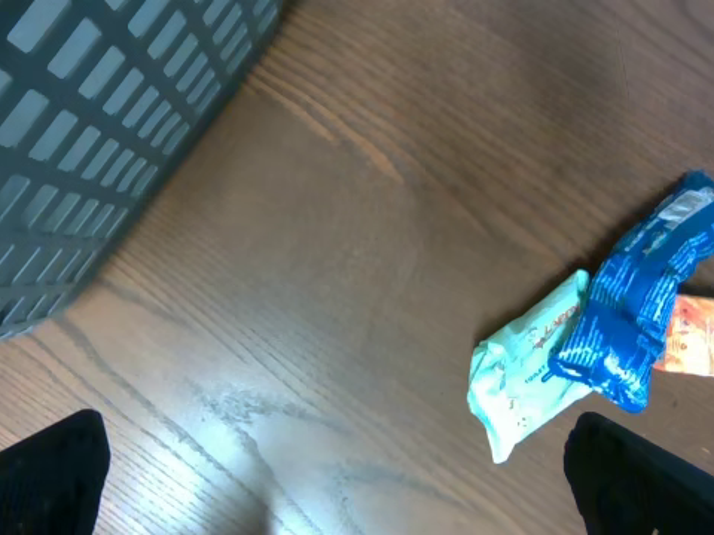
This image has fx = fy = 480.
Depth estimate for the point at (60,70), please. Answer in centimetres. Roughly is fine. It's roughly 18 centimetres from the lens.
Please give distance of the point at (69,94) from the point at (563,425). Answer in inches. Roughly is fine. I'd say 15 inches.
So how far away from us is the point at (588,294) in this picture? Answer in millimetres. It's roughly 337 millimetres from the lens.
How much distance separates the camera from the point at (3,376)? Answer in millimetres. Roughly 368 millimetres from the viewpoint.
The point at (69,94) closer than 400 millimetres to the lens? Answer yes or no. Yes.
